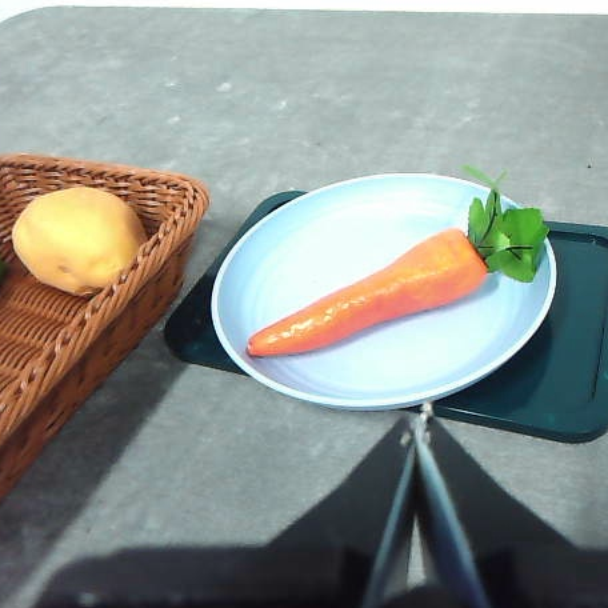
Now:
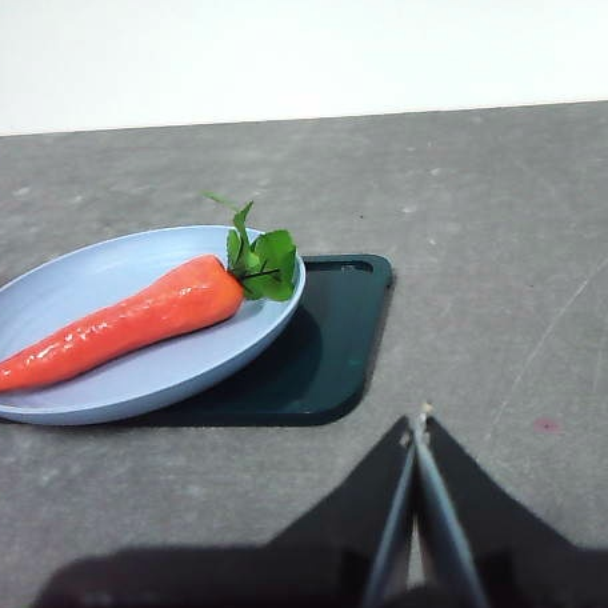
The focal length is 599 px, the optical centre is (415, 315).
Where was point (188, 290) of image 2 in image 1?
[438, 270]
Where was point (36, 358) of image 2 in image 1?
[300, 328]
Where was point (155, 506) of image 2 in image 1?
hidden
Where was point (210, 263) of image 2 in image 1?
[458, 240]
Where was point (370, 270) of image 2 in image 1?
out of view
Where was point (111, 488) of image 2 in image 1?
hidden
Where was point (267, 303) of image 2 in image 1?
[502, 278]
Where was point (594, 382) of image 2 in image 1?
out of view
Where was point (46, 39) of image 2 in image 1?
out of view
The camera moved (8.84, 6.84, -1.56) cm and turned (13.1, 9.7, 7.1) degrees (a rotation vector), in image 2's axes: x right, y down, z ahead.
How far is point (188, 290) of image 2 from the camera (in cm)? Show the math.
Match in image 1: (438, 270)
Lens distortion: small
With the camera's turn undone = (438, 270) rotated by (-13.1, -9.7, -7.1) degrees = (338, 412)
Disparity in x = 338 - 188 = 150 px
Pixels from centre = 338 - 415 = -77 px
Depth = (focal length * move right - pixels from centre * move ahead) / disparity = (599 * 8.84 - (-77) * (-1.56)) / 150 = (5295.16 - 120.12) / 150 = 5175.04 / 150 = 34.5 cm
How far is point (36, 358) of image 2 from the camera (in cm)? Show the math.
Match in image 1: (300, 328)
Lens distortion: small
With the camera's turn undone = (300, 328) rotated by (-13.1, -9.7, -7.1) degrees = (196, 495)
Disparity in x = 196 - 36 = 160 px
Pixels from centre = 196 - 415 = -219 px
Depth = (focal length * move right - pixels from centre * move ahead) / disparity = (599 * 8.84 - (-219) * (-1.56)) / 160 = (5295.16 - 341.64) / 160 = 4953.52 / 160 = 31.0 cm
